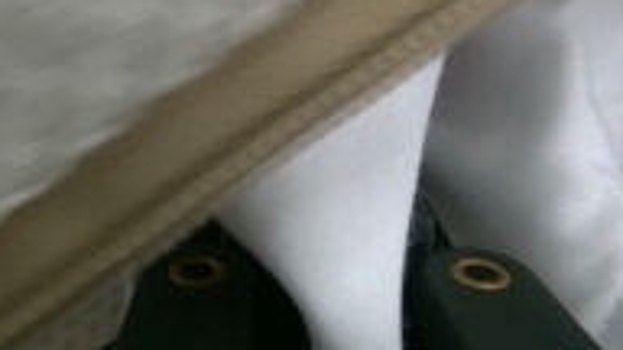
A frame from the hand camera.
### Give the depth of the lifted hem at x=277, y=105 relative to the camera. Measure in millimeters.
about 59 millimeters

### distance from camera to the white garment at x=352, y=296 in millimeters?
about 74 millimeters

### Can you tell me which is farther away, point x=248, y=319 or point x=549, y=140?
point x=549, y=140

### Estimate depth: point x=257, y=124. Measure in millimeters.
about 59 millimeters

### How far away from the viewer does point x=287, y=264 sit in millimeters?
about 73 millimeters

